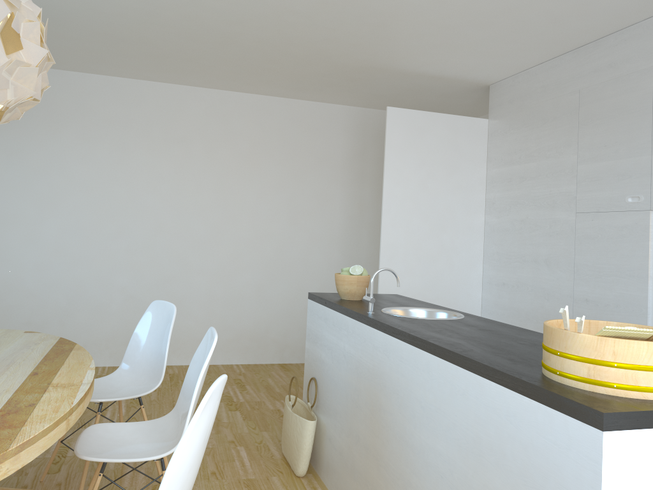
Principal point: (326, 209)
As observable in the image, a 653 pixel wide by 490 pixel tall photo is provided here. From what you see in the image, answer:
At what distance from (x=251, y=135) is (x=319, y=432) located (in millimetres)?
3318

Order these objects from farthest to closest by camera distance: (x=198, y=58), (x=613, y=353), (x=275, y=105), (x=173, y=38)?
(x=275, y=105)
(x=198, y=58)
(x=173, y=38)
(x=613, y=353)

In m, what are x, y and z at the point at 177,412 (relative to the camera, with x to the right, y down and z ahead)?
(-0.63, 0.86, 2.40)

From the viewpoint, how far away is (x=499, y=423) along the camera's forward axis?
1.56 meters

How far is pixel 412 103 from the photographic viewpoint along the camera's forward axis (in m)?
5.74

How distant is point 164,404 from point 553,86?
371 centimetres

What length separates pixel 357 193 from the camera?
600 cm

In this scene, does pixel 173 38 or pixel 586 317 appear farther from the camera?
pixel 173 38

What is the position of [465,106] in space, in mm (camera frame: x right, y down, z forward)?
(1415, -1052, 5759)

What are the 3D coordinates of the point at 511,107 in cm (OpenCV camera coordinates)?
(152, -83, 463)

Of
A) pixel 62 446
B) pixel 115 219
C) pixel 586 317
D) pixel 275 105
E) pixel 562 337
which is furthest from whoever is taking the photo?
pixel 275 105

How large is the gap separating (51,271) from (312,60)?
9.89 ft

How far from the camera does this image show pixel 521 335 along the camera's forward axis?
2232 mm

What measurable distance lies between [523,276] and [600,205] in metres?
0.92

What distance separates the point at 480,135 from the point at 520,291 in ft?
4.59

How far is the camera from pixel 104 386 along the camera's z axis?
2.97m

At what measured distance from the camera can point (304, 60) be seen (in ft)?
14.8

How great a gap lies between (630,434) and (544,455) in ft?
0.75

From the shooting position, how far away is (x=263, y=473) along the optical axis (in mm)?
3062

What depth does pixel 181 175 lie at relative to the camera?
547cm

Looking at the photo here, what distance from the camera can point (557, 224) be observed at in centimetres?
402

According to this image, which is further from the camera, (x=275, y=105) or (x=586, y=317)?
(x=275, y=105)

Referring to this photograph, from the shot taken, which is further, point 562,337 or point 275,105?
point 275,105
